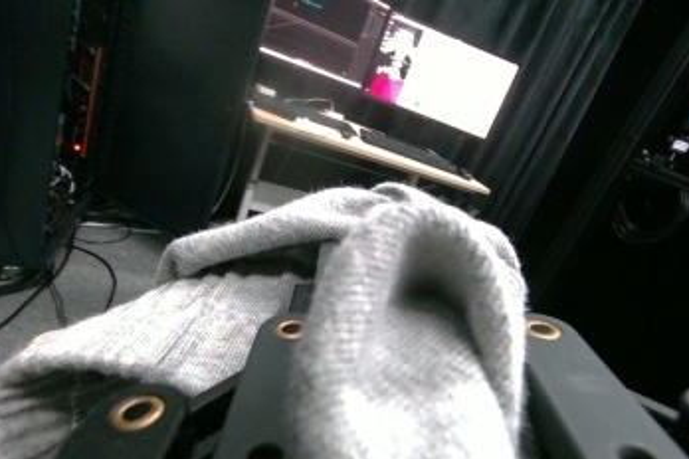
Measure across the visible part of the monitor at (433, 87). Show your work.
Real span ~ 31.1 cm
Edges: (423, 113), (454, 41)
Span in pixels = sqrt((454 - 423)**2 + (113 - 41)**2) = 78 px
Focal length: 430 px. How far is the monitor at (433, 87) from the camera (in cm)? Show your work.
Depth = focal length * real span / span in pixels = 430 * 31.1 / 78 = 171.4 cm
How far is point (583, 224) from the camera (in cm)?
149.4
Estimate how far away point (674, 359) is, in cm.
126.5
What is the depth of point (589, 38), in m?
2.277
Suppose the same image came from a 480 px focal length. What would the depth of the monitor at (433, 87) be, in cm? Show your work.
Depth = focal length * real span / span in pixels = 480 * 31.1 / 78 = 191.4 cm
